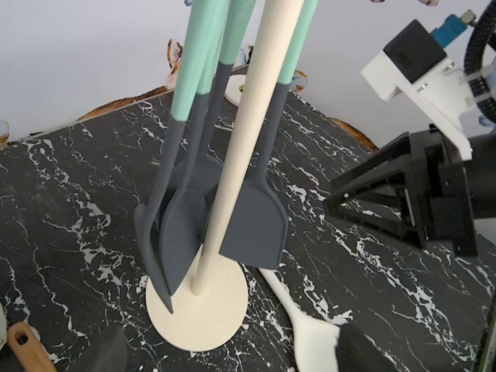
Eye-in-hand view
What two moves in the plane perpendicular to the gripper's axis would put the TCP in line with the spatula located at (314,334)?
Right: 10.9 cm, then down: 27.1 cm.
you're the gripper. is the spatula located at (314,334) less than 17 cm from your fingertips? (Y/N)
N.
